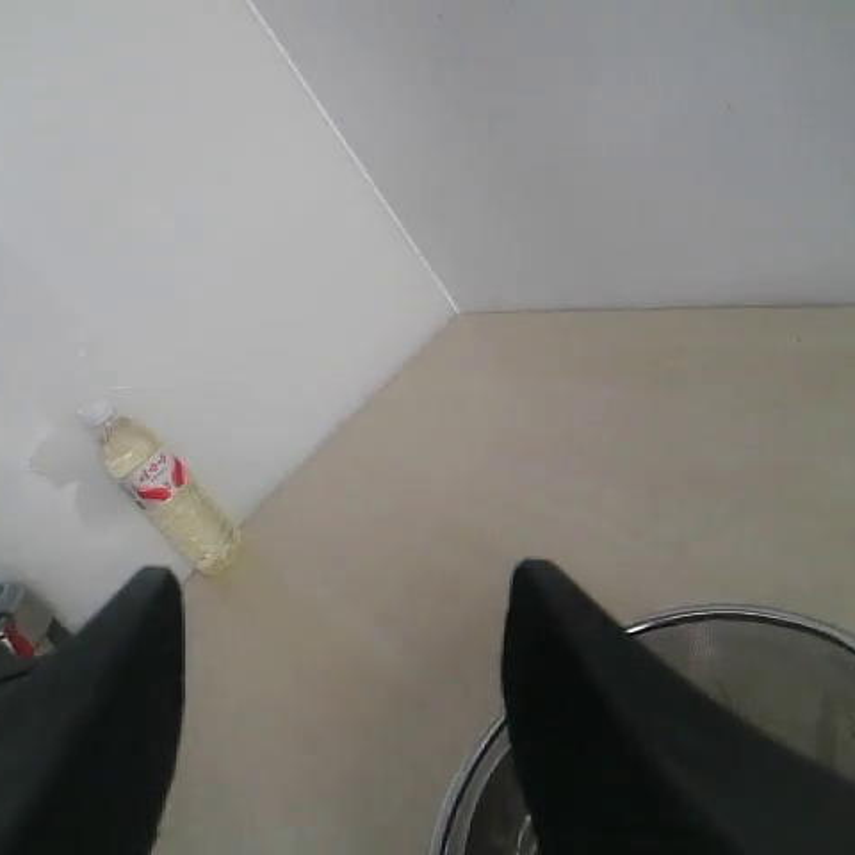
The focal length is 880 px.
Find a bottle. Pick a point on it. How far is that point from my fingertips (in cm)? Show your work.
Where the fingertips would meet: pixel (339, 624), depth ≈ 12.0 cm
Bottle: pixel (157, 480), depth ≈ 89.6 cm
Ahead = object depth − fingertip depth = 89.6 − 12.0 = 77.6 cm
Right of the fingertips ≈ -18.9 cm
Down from the fingertips ≈ 5.8 cm
Total distance = √(ahead² + right² + down²) = √(77.6² + (-18.9)² + 5.8²) = 80.1 cm
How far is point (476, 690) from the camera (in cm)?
58.2
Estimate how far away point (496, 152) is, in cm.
85.0
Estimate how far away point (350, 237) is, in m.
1.052
